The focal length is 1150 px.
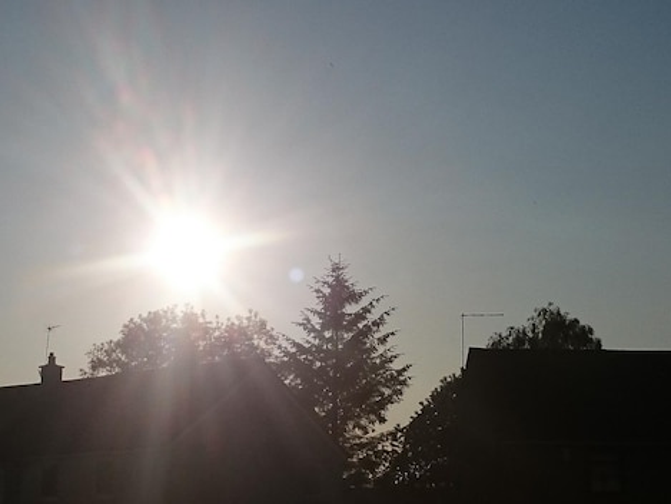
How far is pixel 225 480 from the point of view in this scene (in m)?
43.5

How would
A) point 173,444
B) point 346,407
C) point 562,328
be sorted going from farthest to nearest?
point 562,328
point 346,407
point 173,444

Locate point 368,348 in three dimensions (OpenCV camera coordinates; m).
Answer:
(1.94, 5.70, 67.66)

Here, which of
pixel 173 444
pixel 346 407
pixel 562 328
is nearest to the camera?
pixel 173 444

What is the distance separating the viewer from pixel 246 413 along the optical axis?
45.7 meters

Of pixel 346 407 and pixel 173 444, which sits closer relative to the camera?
pixel 173 444

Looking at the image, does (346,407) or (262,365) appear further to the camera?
(346,407)

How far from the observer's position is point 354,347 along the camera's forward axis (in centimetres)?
6732

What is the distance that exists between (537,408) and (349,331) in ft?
71.1

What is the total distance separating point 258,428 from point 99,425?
20.8 feet

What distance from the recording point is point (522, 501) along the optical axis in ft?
148

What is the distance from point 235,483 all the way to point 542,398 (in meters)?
13.6

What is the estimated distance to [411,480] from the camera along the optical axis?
55801 millimetres

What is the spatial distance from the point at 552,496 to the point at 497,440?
305 cm

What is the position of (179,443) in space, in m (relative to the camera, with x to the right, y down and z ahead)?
(-5.79, 7.10, 42.40)

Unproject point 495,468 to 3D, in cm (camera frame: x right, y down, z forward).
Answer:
(644, 873, 4632)

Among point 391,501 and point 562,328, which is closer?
point 391,501

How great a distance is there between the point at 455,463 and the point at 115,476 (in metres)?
15.8

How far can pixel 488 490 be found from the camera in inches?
1828

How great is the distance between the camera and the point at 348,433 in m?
67.0

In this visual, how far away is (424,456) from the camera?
5704 cm

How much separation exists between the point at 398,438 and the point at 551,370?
17565 mm

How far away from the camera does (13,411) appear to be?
51436mm
